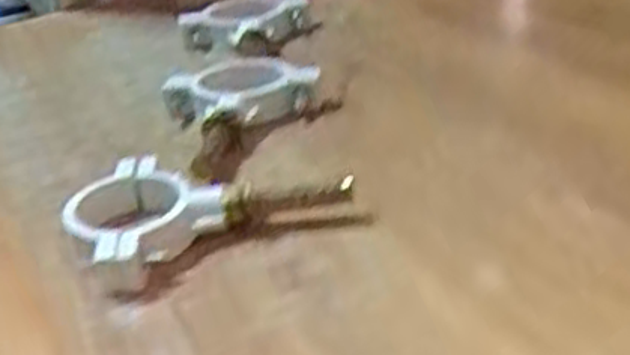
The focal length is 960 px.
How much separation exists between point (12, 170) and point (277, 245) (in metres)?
0.184

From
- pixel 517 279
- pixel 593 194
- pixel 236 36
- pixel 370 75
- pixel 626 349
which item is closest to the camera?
pixel 626 349

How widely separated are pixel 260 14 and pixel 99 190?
234 millimetres

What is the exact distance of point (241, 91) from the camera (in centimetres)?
51.8

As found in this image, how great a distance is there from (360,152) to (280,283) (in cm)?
10.9

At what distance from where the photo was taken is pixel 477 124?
0.493 meters

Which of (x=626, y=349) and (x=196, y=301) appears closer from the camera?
(x=626, y=349)

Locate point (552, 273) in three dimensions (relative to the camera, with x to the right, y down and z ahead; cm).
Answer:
(9.1, 3.7, 37.5)

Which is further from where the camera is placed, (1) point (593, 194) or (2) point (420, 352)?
(1) point (593, 194)

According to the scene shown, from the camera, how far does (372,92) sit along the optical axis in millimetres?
540

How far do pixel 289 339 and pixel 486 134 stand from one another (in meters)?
0.177

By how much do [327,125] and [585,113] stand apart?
0.450 feet

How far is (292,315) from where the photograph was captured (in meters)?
0.371

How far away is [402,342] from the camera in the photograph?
35.2 cm

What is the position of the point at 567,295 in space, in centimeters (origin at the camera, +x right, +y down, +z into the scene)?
(9.3, 4.4, 36.2)

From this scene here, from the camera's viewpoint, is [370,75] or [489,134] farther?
[370,75]

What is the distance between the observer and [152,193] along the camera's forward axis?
446 millimetres

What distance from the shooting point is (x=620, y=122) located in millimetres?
510

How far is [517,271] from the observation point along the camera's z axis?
14.63 inches

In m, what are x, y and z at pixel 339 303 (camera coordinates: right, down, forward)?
(0.009, 0.049, 0.377)

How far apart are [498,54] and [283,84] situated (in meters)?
0.146

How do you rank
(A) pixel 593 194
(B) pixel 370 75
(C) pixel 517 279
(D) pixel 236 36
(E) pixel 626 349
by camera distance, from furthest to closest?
1. (D) pixel 236 36
2. (B) pixel 370 75
3. (A) pixel 593 194
4. (C) pixel 517 279
5. (E) pixel 626 349

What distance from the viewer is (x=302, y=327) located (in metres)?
0.364
